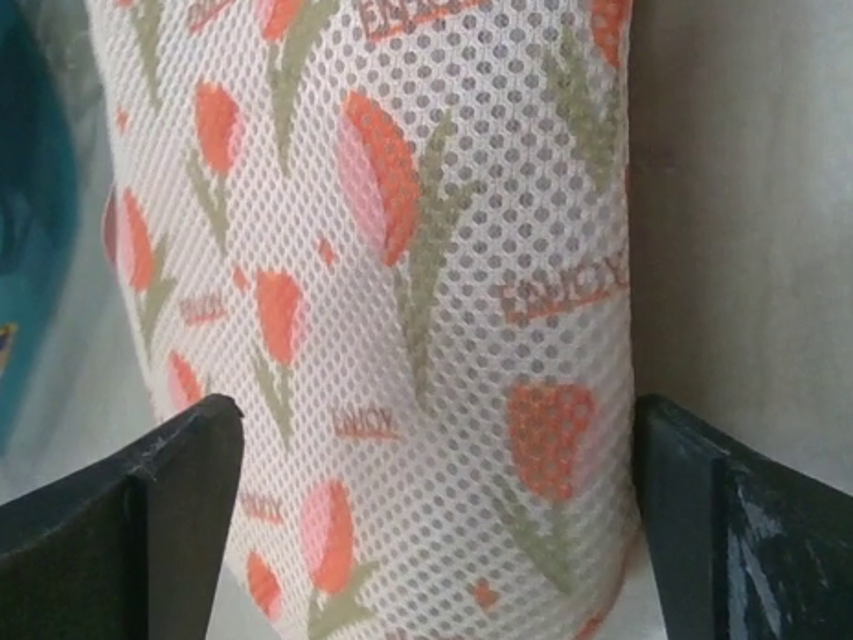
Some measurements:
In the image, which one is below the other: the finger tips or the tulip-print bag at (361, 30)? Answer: The finger tips appear below the tulip-print bag at (361, 30) in the image.
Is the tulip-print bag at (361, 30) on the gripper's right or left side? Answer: Confirmed: left.
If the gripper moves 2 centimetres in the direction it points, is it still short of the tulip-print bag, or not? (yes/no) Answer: Yes.
